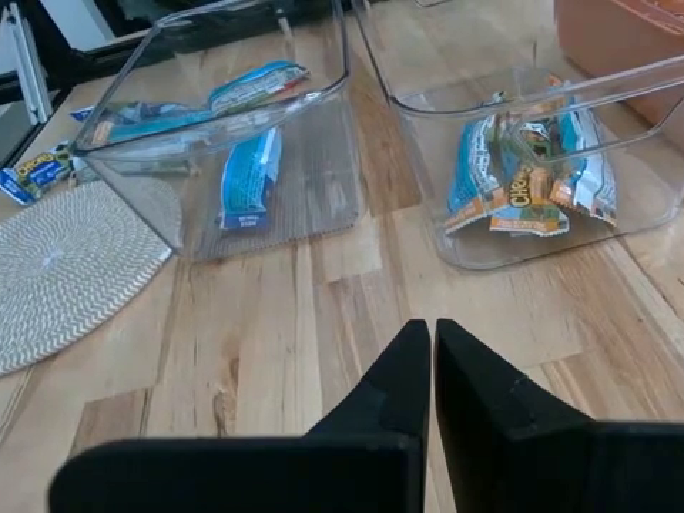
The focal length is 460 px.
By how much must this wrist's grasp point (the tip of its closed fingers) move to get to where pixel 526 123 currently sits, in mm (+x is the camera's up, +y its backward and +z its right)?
(76, -83, 59)

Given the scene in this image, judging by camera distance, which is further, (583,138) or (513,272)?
(513,272)

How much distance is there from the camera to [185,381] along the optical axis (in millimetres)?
256

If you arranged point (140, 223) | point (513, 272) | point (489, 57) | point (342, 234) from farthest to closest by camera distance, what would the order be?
point (489, 57)
point (140, 223)
point (342, 234)
point (513, 272)

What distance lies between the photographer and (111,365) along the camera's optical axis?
0.912 ft

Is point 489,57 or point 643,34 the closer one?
point 643,34

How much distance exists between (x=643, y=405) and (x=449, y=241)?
0.128m

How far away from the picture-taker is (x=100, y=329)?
30.3 centimetres

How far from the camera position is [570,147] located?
21.0cm

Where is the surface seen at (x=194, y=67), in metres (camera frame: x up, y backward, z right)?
(0.247, -0.620, -0.192)

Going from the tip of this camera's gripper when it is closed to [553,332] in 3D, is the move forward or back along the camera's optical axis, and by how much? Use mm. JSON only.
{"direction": "forward", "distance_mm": 109}

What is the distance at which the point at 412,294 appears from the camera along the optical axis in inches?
10.13

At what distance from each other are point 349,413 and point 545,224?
0.706ft

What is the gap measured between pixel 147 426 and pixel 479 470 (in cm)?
21.8

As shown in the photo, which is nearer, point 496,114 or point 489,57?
point 496,114

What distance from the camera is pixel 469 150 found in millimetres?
201

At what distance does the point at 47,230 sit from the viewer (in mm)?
407

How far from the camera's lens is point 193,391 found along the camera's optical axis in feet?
0.817

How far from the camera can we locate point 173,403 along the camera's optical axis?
0.247 meters

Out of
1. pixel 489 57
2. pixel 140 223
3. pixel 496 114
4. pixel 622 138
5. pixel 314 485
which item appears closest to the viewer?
pixel 314 485

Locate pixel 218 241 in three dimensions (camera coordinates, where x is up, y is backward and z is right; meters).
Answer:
(0.010, -0.313, -0.081)

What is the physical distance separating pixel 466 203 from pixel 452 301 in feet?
0.174

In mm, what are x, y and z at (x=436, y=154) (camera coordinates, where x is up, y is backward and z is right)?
(46, -205, 43)

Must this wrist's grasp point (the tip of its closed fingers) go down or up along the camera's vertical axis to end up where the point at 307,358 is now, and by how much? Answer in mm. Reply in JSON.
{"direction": "down", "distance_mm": 35}

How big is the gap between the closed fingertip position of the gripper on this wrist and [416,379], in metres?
0.036

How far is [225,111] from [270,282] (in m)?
0.260

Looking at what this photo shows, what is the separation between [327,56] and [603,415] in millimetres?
482
